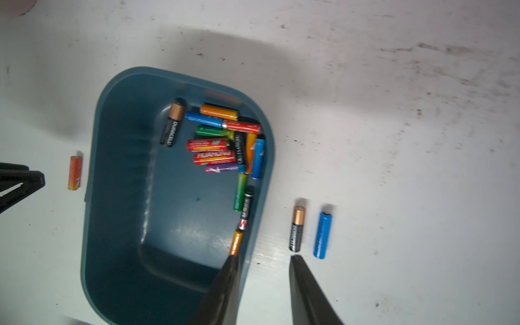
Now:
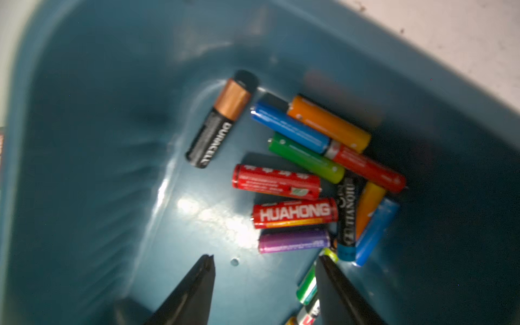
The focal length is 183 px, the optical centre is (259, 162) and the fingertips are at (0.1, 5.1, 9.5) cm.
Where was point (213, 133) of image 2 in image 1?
[169, 127]
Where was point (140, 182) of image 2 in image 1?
[141, 162]
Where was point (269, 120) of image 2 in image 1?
[193, 119]
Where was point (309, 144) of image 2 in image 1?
[213, 125]
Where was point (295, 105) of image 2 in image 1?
[202, 108]
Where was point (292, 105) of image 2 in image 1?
[201, 108]
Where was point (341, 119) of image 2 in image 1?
[223, 108]
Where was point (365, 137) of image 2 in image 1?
[235, 113]
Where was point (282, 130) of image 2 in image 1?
[200, 122]
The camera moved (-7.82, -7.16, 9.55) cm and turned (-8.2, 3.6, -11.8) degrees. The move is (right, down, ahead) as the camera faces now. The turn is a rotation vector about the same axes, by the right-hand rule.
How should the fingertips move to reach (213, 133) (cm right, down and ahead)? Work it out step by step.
Match in image 1: (169, 127)
Lens distortion: small
With the camera's turn undone = (169, 127) rotated by (8.2, -3.6, 11.8) degrees = (162, 77)
Parallax in y = 77 - 133 = -56 px
Pixels from centre = 77 - 162 = -85 px
Depth = (focal length * move down - pixels from centre * move ahead) / parallax = (183 * (-7.16) - (-85) * 9.55) / (-56) = (-1310.28 - (-811.75)) / (-56) = -498.53 / (-56) = 8.9 cm
Right of the camera = (x - centre x) * depth / focal length = (213 - 259) * 8.9 / 183 = -2.2 cm
Down from the camera = (y - centre y) * depth / focal length = (133 - 162) * 8.9 / 183 = -1.4 cm
From the fingertips = (right, down, depth) - fingertips = (-2.2, -1.4, 8.9) - (0.1, 5.1, 9.5) = (-2.3, -6.5, -0.6) cm
Would closing now pinch that exact spot? no
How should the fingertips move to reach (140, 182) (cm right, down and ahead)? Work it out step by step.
Match in image 1: (141, 162)
Lens distortion: small
With the camera's turn undone = (141, 162) rotated by (8.2, -3.6, 11.8) degrees = (127, 108)
Parallax in y = 108 - 182 = -74 px
Pixels from centre = 108 - 162 = -54 px
Depth = (focal length * move down - pixels from centre * move ahead) / parallax = (183 * (-7.16) - (-54) * 9.55) / (-74) = (-1310.28 - (-515.7)) / (-74) = -794.58 / (-74) = 10.7 cm
Right of the camera = (x - centre x) * depth / focal length = (140 - 259) * 10.7 / 183 = -7.0 cm
Down from the camera = (y - centre y) * depth / focal length = (182 - 162) * 10.7 / 183 = 1.2 cm
From the fingertips = (right, down, depth) - fingertips = (-7.0, 1.2, 10.7) - (0.1, 5.1, 9.5) = (-7.1, -3.9, 1.2) cm
Would closing now pinch that exact spot? no
